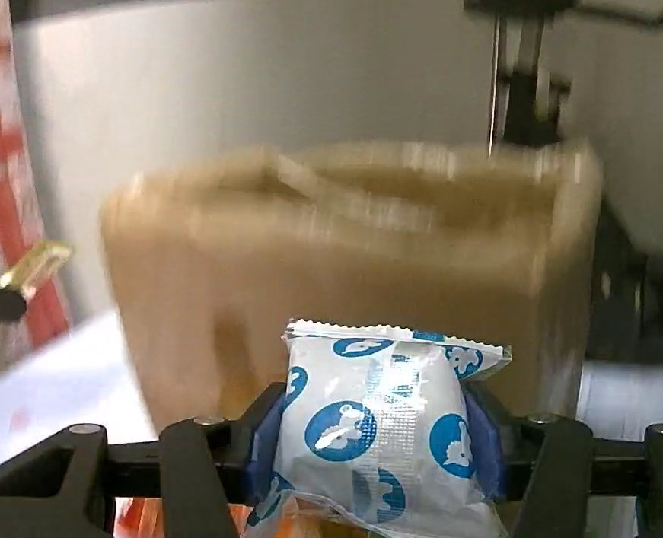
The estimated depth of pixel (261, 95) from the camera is 1333 millimetres.
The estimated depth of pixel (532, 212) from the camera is 383 millimetres.
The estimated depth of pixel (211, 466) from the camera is 81 millimetres.
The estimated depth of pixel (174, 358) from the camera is 347 millimetres.
